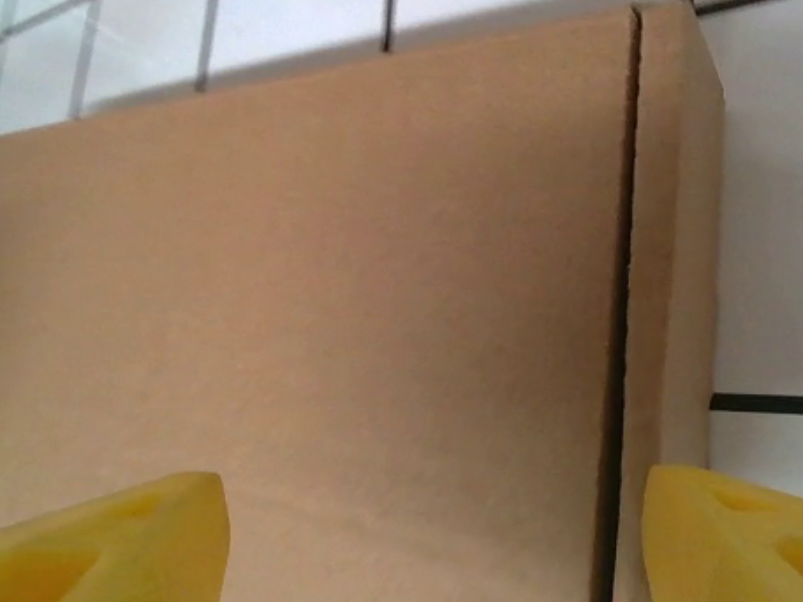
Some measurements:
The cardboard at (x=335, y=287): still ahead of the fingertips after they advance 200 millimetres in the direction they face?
No.
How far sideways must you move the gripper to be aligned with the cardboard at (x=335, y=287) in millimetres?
Left by 22 millimetres.
